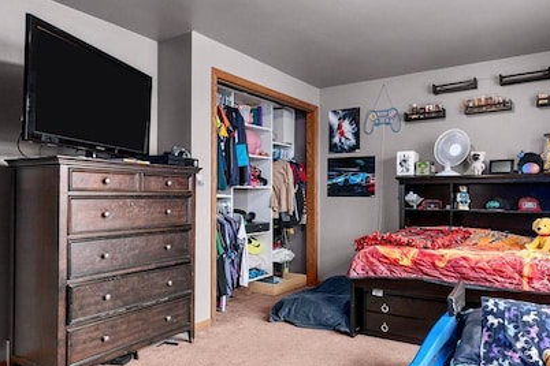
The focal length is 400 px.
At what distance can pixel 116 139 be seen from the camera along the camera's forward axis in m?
2.85

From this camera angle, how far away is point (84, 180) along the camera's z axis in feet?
7.79

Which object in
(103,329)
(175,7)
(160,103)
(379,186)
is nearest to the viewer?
(103,329)

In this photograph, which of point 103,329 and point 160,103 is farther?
point 160,103

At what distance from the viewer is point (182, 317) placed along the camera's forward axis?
293cm

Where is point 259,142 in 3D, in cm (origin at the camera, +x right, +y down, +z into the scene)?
(-15, -46, 463)

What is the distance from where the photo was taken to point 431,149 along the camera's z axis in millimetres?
4017

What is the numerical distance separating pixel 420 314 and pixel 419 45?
225 cm

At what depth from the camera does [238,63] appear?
3750mm

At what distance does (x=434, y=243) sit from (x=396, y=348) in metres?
0.83

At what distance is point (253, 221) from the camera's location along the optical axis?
181 inches

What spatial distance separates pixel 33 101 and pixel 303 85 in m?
2.84

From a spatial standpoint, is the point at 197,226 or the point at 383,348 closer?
the point at 383,348

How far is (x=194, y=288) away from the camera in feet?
10.7

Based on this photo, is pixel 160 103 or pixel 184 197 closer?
pixel 184 197

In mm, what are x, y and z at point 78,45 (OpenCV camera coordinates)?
(-1134, -807, 2551)

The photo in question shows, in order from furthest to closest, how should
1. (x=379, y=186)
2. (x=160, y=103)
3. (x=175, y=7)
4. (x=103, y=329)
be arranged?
1. (x=379, y=186)
2. (x=160, y=103)
3. (x=175, y=7)
4. (x=103, y=329)

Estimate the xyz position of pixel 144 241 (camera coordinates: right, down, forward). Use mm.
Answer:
(-815, 374, 2682)

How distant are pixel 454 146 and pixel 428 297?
1623 millimetres

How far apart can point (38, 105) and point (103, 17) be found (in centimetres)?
115

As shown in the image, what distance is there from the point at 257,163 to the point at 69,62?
244 centimetres

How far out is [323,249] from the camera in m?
4.75

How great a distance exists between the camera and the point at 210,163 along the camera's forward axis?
11.4ft
